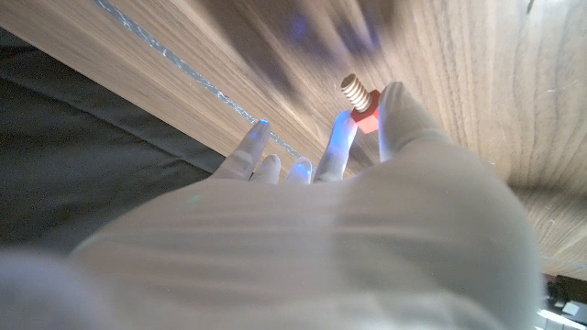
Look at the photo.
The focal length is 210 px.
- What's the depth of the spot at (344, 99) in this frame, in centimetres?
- 19.2 centimetres from the camera.
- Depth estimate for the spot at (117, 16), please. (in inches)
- Around 7.5 inches.
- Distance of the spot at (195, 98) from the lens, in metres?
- The depth is 0.290 metres.
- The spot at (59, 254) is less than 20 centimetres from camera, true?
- No
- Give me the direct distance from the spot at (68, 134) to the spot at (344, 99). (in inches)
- Just about 18.0 inches.
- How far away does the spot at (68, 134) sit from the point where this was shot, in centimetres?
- Around 34.6 centimetres.
